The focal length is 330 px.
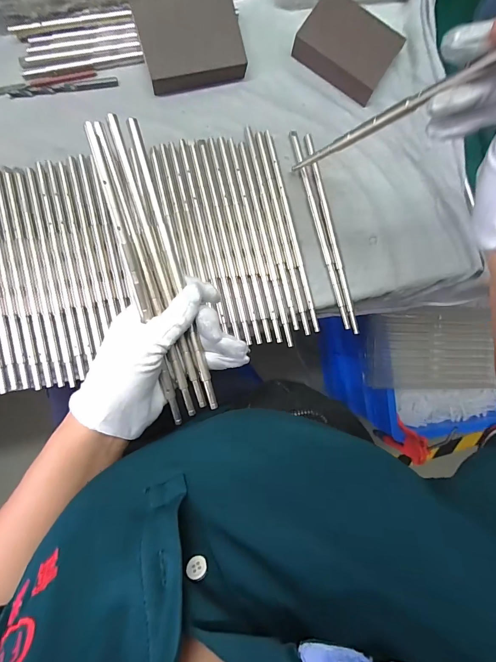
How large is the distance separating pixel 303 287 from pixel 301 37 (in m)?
0.252

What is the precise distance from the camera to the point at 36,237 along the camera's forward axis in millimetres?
319

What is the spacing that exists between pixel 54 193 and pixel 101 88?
0.121m

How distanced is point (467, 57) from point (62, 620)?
1.162 feet

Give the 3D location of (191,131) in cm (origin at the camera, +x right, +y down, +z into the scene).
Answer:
(-5.8, -20.4, 34.1)

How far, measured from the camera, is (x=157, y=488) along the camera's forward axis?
211 millimetres

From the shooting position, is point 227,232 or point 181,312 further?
point 227,232

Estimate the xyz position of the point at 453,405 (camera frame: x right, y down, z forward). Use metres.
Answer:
(0.446, 0.162, 0.723)

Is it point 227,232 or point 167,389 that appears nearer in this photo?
point 167,389

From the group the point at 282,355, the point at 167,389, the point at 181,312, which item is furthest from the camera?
the point at 282,355

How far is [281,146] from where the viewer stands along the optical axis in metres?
0.350

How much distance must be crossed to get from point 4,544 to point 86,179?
312 millimetres

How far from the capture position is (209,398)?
25.9 cm

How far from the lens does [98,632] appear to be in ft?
0.516

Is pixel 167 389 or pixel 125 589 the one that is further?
pixel 167 389

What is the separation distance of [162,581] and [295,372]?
0.929m

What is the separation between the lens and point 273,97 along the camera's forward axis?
0.350m

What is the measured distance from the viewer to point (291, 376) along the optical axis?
3.509 ft

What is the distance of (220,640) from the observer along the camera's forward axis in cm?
13.0

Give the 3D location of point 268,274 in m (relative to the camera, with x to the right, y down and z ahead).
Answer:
(0.020, -0.057, 0.335)

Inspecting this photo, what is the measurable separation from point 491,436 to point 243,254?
271mm

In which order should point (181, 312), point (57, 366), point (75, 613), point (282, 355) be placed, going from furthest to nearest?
point (282, 355)
point (57, 366)
point (181, 312)
point (75, 613)

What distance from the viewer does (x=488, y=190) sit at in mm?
195
